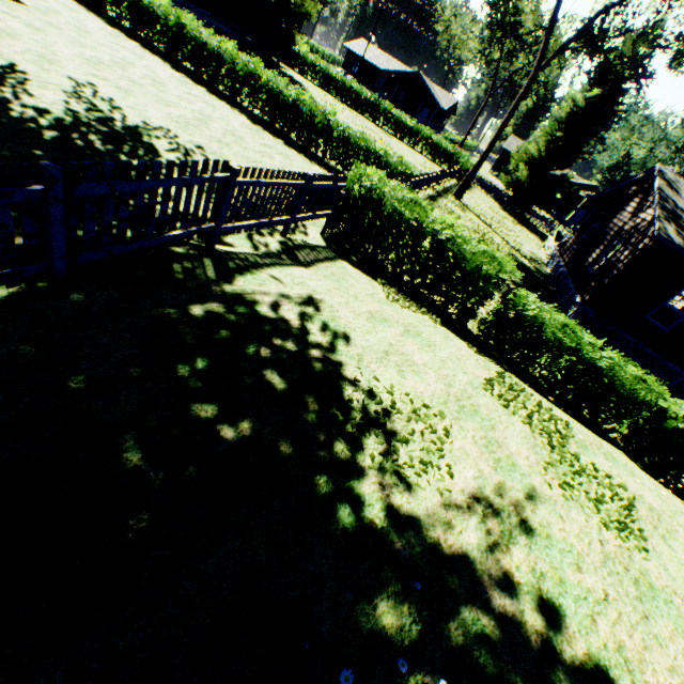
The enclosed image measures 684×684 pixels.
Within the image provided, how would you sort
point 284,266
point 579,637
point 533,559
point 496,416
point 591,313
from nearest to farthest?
point 579,637, point 533,559, point 496,416, point 284,266, point 591,313

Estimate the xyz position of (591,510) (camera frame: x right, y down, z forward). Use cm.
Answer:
(307, 207, 420)

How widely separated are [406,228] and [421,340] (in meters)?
4.04

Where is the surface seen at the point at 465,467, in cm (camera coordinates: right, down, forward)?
(140, 142, 388)

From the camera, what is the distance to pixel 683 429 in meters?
8.04

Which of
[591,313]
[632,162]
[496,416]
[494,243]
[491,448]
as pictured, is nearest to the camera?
[491,448]

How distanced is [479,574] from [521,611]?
15.0 inches

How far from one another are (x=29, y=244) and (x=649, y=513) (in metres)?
8.16

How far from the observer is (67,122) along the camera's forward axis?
8203mm

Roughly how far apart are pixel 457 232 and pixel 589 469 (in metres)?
5.93

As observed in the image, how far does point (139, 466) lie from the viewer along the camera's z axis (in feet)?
8.12

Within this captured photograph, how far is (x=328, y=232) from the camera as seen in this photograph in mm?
10258

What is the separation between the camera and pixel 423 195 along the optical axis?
69.5 feet

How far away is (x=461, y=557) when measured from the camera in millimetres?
2881

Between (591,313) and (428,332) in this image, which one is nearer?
(428,332)

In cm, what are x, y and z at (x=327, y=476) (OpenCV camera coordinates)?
(-13, 119, 304)

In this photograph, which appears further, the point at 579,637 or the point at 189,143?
the point at 189,143

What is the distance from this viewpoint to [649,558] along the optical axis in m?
3.96

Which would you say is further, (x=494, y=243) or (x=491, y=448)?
(x=494, y=243)

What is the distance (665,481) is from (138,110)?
18.5 meters

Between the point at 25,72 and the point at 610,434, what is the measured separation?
18.6 meters

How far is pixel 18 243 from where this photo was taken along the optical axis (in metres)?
3.93

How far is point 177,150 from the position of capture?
9.89 meters
